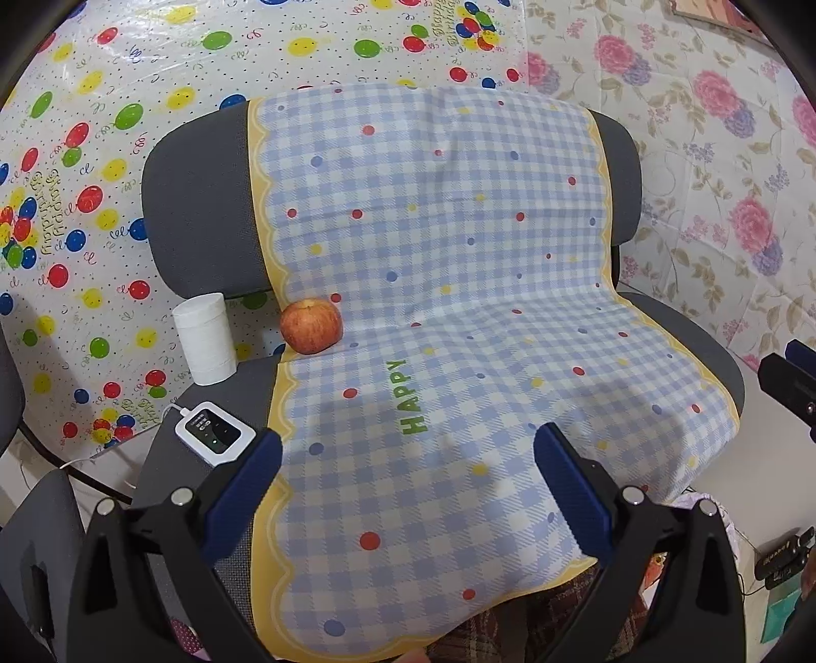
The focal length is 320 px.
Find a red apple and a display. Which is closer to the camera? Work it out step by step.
Red apple: pixel (310, 327), depth ≈ 37.6 cm
Display: pixel (214, 434), depth ≈ 26.7 cm
Comparison: 26.7 < 37.6
Closer: display
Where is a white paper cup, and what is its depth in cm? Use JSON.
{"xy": [205, 339], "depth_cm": 33.2}
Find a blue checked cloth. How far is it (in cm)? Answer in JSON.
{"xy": [459, 316], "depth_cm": 45.9}
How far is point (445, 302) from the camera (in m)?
0.471
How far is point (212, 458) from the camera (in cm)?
24.3
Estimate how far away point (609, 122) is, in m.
0.394
